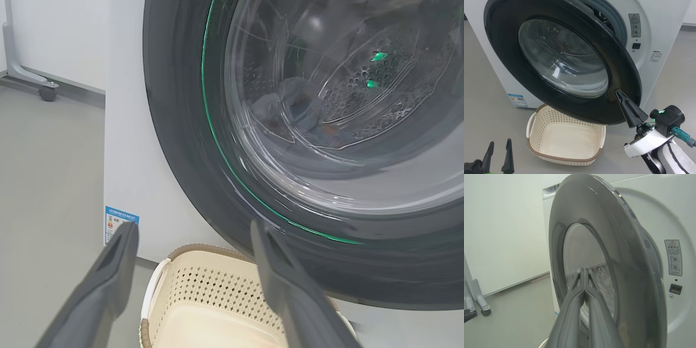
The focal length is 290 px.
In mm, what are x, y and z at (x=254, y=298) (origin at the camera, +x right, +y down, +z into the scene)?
(32, 179, 420)

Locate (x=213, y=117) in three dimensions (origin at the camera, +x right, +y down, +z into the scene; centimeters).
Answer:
(-1.9, -5.6, 29.1)

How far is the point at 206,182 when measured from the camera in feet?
1.013

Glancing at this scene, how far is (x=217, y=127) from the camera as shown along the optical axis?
0.967 feet

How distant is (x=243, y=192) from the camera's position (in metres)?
0.313

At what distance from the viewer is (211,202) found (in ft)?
1.033

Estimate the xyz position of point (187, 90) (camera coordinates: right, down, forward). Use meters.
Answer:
(-0.042, -0.080, 0.274)

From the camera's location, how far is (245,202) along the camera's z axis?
31.5 centimetres

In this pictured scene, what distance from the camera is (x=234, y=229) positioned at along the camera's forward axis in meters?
0.324

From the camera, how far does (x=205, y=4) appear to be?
23.9 cm

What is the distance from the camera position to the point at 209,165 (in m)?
0.304

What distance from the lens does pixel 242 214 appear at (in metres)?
0.318
